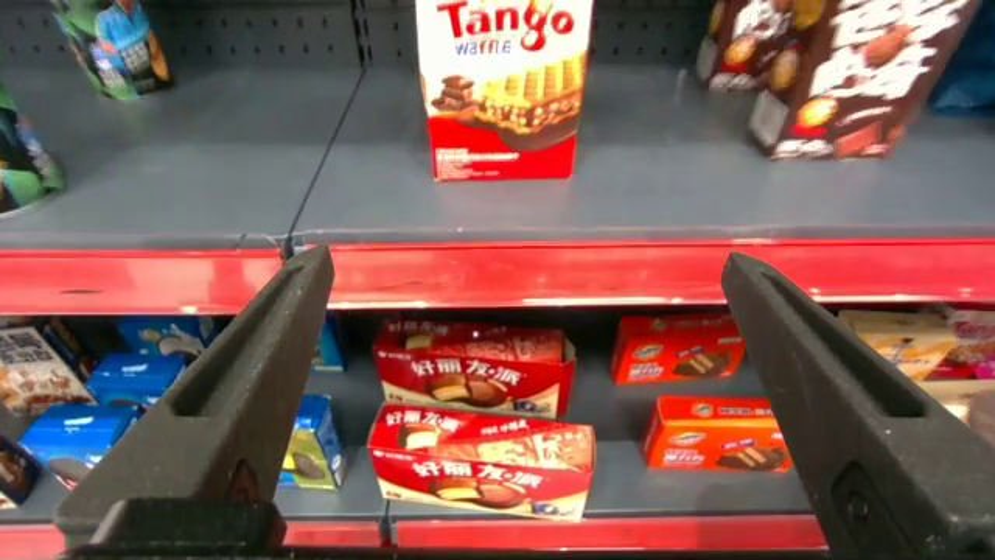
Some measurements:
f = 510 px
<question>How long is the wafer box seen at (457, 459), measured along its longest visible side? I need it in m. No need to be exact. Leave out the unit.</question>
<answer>0.23</answer>
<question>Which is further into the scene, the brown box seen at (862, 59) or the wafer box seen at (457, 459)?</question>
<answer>wafer box</answer>
